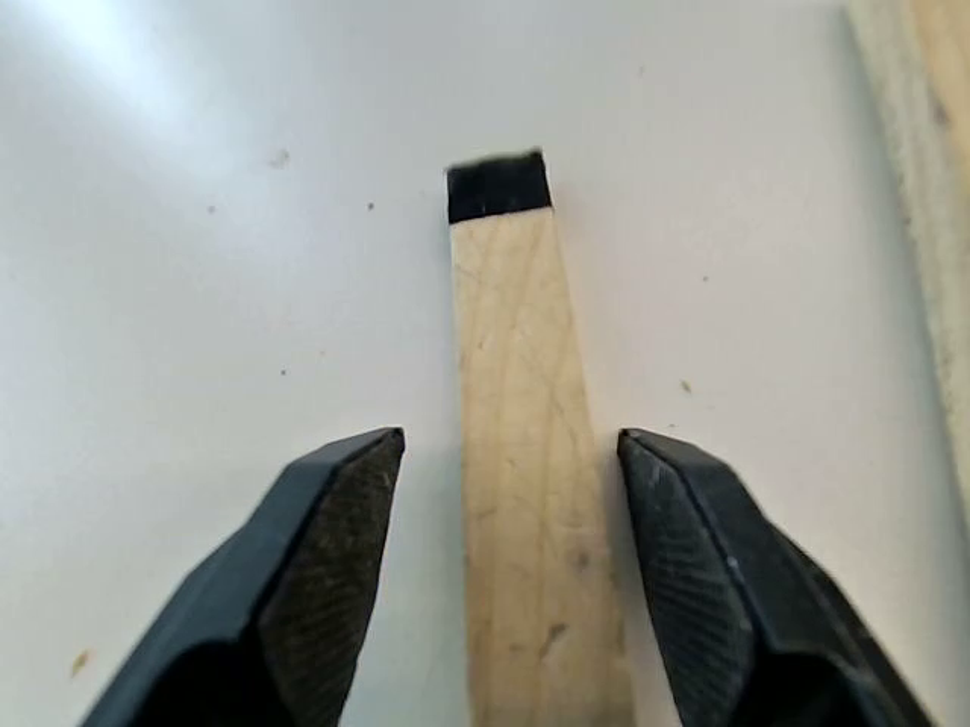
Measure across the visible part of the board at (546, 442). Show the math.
Physical size ≈ 2.7 cm
Edge pixels: (463, 451), (592, 438)
Apparent size = √((592 - 463)² + (451 - 438)²) = 130 px
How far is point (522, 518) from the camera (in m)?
0.088
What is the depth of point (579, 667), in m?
0.078
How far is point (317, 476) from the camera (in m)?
0.071
